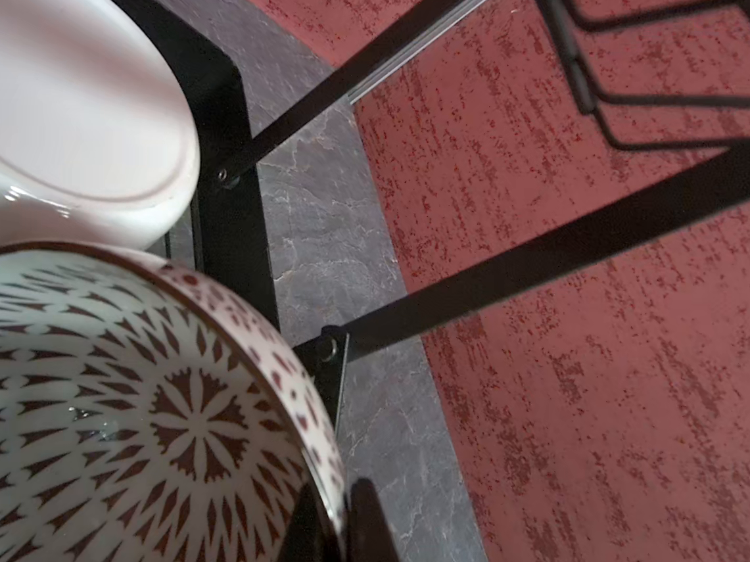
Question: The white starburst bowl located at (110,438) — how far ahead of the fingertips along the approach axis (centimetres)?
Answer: 3.5

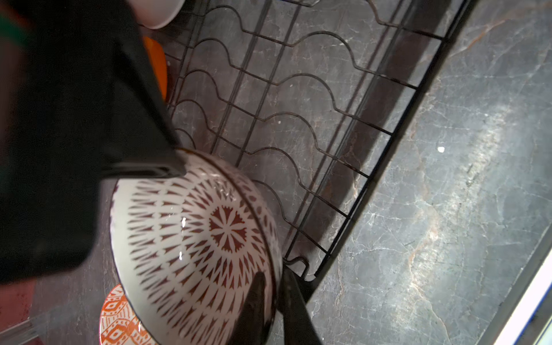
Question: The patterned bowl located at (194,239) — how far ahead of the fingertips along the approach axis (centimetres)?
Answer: 4.9

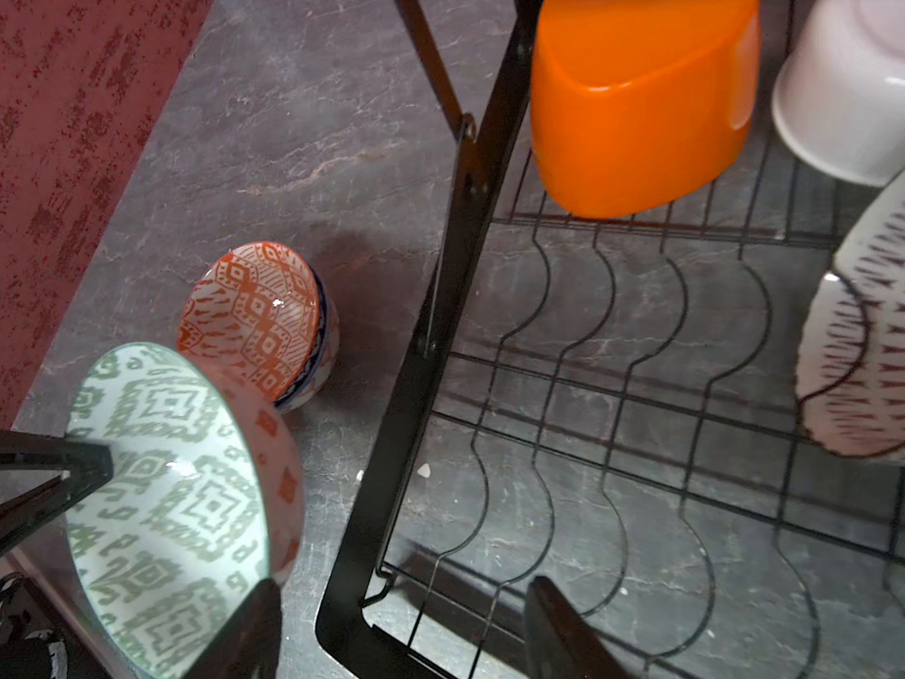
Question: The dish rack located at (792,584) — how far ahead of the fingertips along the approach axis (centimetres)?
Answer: 7.0

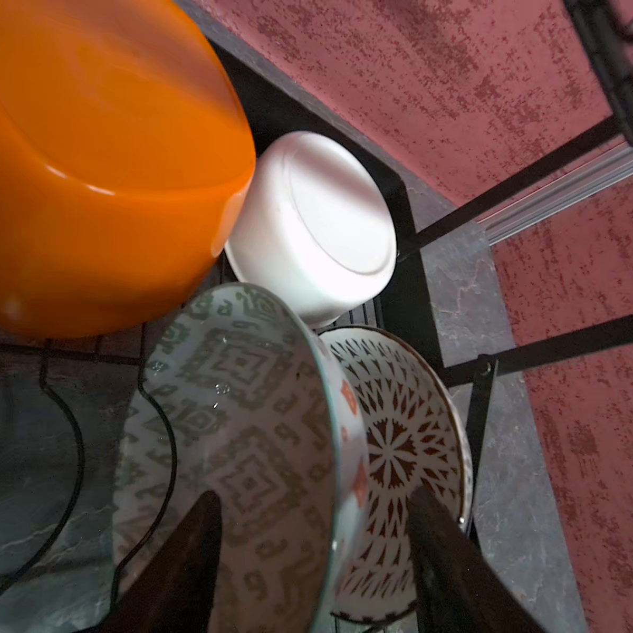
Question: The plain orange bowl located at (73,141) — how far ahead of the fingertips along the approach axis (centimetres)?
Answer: 3.8

